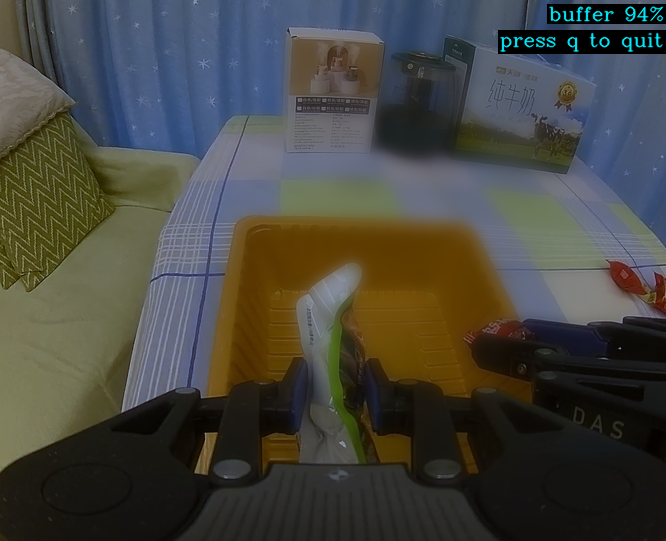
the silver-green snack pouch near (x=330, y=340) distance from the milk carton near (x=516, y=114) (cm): 56
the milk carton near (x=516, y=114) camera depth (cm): 51
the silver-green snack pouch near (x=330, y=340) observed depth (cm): 15
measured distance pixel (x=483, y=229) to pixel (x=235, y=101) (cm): 75
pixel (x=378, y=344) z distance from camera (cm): 29
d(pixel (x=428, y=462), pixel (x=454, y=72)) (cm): 60
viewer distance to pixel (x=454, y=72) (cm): 50
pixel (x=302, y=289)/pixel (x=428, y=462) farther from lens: pixel (x=302, y=289)
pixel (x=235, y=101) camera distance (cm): 87
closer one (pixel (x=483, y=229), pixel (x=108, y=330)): pixel (x=483, y=229)
